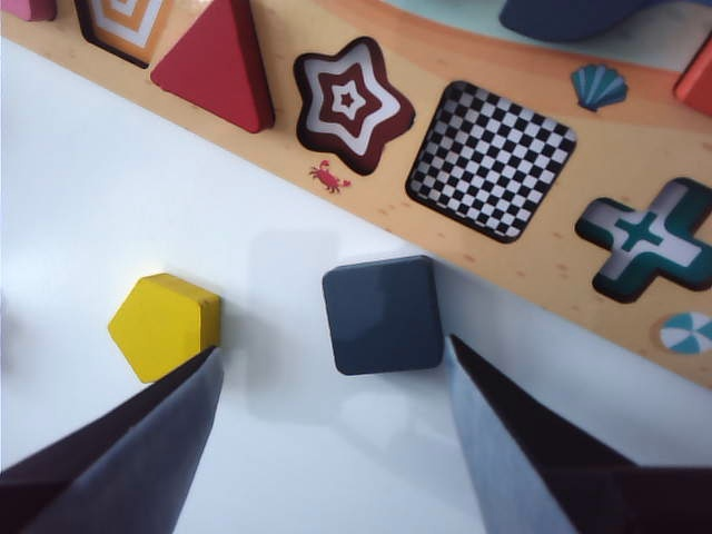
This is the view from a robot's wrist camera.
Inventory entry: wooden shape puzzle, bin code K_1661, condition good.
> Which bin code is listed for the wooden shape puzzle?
K_1661
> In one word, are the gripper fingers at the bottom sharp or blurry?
Blurry
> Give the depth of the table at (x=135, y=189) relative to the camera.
168mm
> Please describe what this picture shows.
A gripper is held over a white surface with a dark square block between its fingers, next to a yellow pentagon block and a beach-themed shape puzzle board.
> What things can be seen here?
A shape puzzle board, a yellow pentagon block, a dark square block, a red triangle block and two gripper fingers on a white surface.
